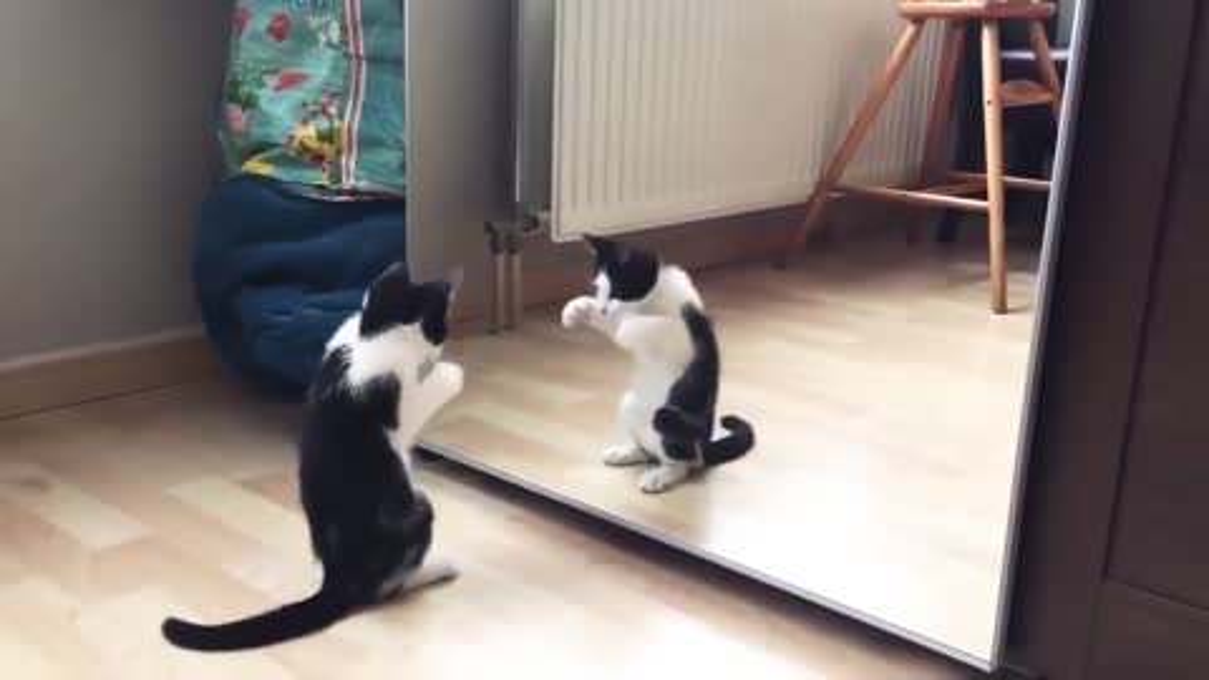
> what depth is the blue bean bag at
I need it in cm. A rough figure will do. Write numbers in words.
Two hundred twenty centimetres
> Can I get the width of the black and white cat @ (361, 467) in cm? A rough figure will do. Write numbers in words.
Thirteen centimetres
